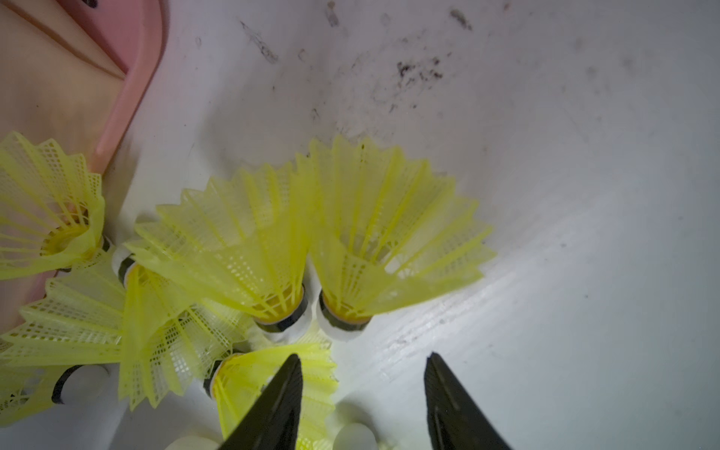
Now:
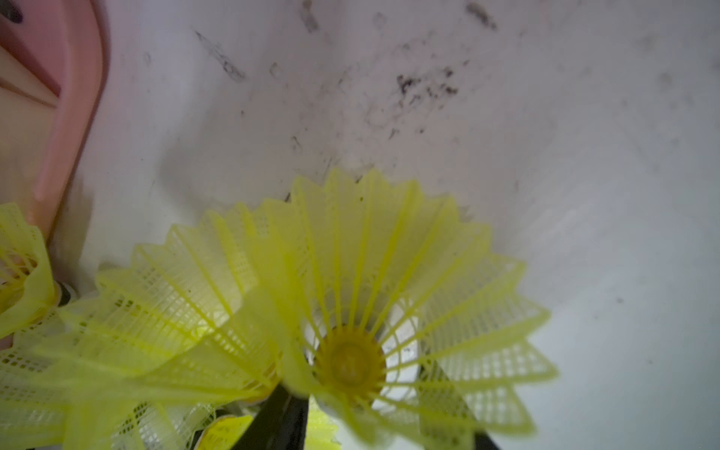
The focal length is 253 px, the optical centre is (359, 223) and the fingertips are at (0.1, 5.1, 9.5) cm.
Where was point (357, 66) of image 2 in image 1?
[367, 54]
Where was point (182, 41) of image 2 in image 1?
[228, 28]
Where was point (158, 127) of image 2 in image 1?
[202, 98]
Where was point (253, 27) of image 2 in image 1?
[287, 21]
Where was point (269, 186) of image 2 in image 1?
[290, 150]
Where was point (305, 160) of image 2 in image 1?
[322, 128]
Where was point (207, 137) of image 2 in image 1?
[242, 107]
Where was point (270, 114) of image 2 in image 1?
[296, 90]
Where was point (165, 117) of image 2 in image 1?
[208, 89]
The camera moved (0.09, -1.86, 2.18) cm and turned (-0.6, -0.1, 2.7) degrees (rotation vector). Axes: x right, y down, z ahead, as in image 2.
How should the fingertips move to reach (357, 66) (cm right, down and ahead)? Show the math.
Same point in image 1: (367, 54)
Lens distortion: small, but non-square pixels can throw off triangulation
Depth ≈ 7.6 cm
Right of the camera ≈ 0.0 cm
Down from the camera ≈ -4.4 cm
Offset = (right, down, depth) - fingertips = (0.0, -4.4, 7.6) - (0.1, 5.1, 9.5) = (-0.1, -9.5, -1.9) cm
Would closing now pinch that exact spot? no
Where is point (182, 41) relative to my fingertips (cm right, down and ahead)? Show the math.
Same point in image 1: (228, 28)
Lens distortion: small
Without the rotation = (228, 28) rotated by (0.6, 0.1, -2.7) degrees = (218, 30)
Parallax in x = 218 - 182 = 36 px
Pixels from centre = 218 - 359 = -141 px
Depth = (focal length × move right - pixels from centre × move ahead) / parallax = (253 × 0.09 - (-141) × 2.18) / 36 = (22.77 - (-307.38)) / 36 = 330.15 / 36 = 9.2 cm
Right of the camera ≈ -6.5 cm
Down from the camera ≈ -6.2 cm
Offset = (right, down, depth) - fingertips = (-6.5, -6.2, 9.2) - (0.1, 5.1, 9.5) = (-6.6, -11.3, -0.3) cm
Would closing now pinch that exact spot? no
